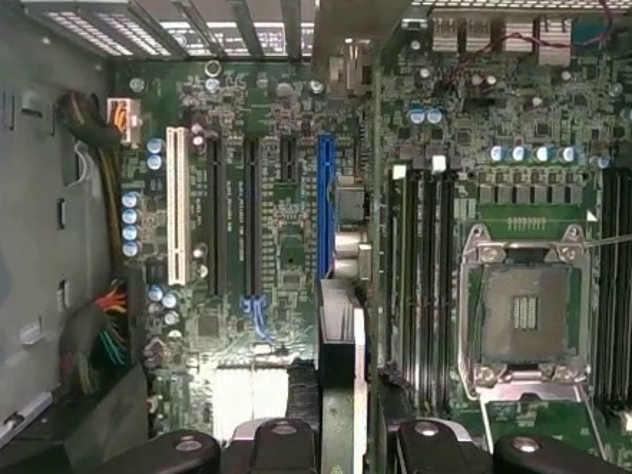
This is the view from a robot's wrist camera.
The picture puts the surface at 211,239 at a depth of 31.8 centimeters.
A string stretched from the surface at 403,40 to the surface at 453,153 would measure 6.9 centimeters.
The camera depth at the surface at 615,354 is 32.9 centimeters.
